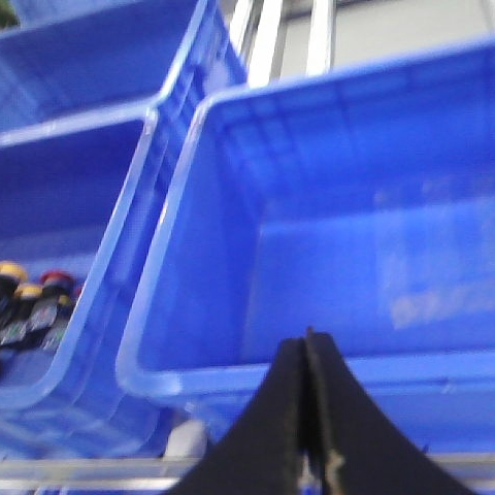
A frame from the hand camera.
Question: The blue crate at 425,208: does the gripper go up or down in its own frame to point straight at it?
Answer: Down

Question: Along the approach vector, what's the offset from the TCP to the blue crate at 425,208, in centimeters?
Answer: 41.5 centimeters

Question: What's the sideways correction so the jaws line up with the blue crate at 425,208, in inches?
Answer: Right: 5.3 inches

